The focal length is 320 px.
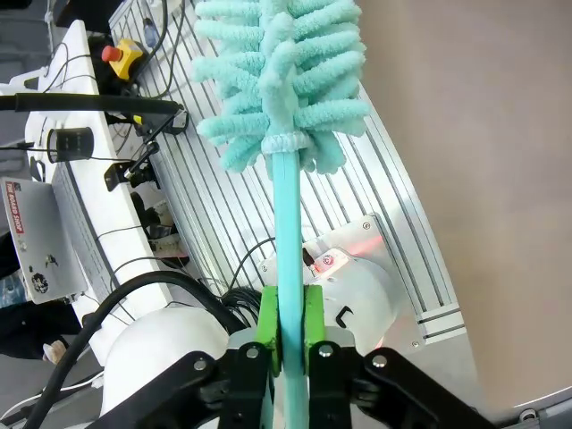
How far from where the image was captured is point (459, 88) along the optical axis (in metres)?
0.326

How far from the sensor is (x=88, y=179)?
696mm

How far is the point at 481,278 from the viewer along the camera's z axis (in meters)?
0.340

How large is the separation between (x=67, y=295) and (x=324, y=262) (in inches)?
29.07

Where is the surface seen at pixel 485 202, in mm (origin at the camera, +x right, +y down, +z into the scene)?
(233, -21, 330)

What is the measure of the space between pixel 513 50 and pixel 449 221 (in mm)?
233

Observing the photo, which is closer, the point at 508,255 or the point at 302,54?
the point at 302,54

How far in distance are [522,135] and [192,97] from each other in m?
0.565

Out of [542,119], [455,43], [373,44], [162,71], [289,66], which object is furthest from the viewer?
[162,71]

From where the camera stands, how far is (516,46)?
11.12 inches

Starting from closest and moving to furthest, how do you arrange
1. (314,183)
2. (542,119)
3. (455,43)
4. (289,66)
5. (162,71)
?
(289,66) < (542,119) < (455,43) < (314,183) < (162,71)

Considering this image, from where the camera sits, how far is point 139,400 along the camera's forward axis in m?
0.075

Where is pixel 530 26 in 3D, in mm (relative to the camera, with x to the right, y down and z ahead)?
(305, -242, 267)

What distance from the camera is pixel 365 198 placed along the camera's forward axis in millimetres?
410

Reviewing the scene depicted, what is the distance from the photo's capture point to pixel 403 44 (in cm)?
34.8

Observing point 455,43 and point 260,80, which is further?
point 455,43

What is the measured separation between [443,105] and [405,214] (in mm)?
142

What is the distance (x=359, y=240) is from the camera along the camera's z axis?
426 mm

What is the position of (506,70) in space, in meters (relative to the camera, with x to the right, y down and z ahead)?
(0.264, -0.180, 0.295)

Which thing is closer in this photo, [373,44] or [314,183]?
[373,44]

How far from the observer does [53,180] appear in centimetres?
79.6

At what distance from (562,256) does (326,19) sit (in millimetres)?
389

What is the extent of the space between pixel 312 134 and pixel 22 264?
2.855 ft
